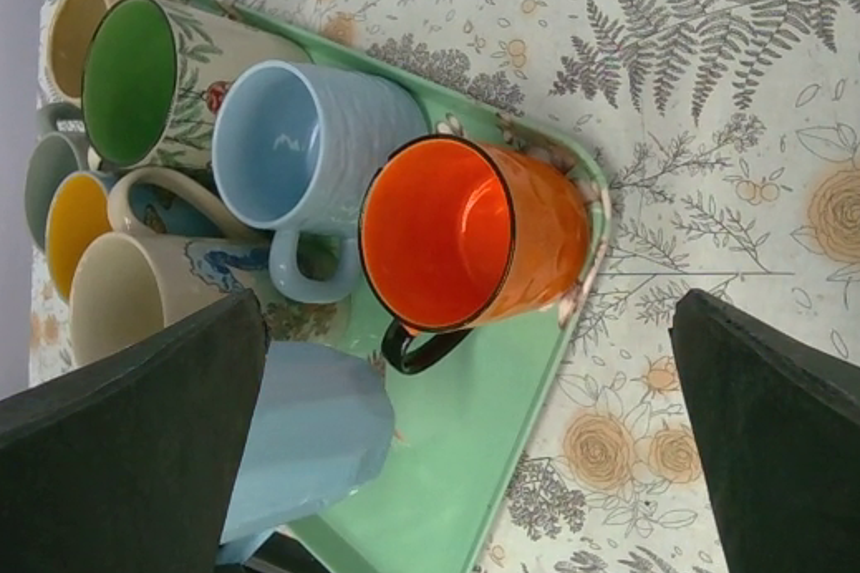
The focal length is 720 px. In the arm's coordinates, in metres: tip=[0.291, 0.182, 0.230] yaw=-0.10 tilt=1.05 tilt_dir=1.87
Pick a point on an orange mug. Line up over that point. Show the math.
Orange mug: at (476, 219)
Going straight down, the gripper lands at: (743, 275)
Error right in the image ≈ -0.138 m
Error up in the image ≈ 0.030 m
Image right, in the arm's axes = (cos(yaw), sin(yaw)) = (cos(-0.10), sin(-0.10)) = (0.995, -0.100)
Image up, in the arm's axes = (-sin(yaw), cos(yaw)) = (0.100, 0.995)
Move = error right × image right + error up × image up = -0.138 × (0.995, -0.100) + 0.030 × (0.100, 0.995) = (-0.134, 0.044) m
New position = tip + move = (0.291, 0.182) + (-0.134, 0.044) = (0.157, 0.226) m
Length of the move = √((-0.134)² + 0.044²) = 0.141 m
Lined up before the move (within 0.02 m)? 0.141 ≥ 0.02, so no
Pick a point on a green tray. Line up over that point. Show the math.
Green tray: at (398, 540)
Going straight down, the gripper lands at: (743, 275)
Error right in the image ≈ -0.209 m
Error up in the image ≈ -0.166 m
Image right, in the arm's axes = (cos(yaw), sin(yaw)) = (cos(-0.10), sin(-0.10)) = (0.995, -0.100)
Image up, in the arm's axes = (-sin(yaw), cos(yaw)) = (0.100, 0.995)
Move = error right × image right + error up × image up = -0.209 × (0.995, -0.100) + (-0.166) × (0.100, 0.995) = (-0.225, -0.144) m
New position = tip + move = (0.291, 0.182) + (-0.225, -0.144) = (0.066, 0.038) m
Length of the move = √((-0.225)² + (-0.144)²) = 0.267 m
Lined up before the move (within 0.02 m)? 0.267 ≥ 0.02, so no
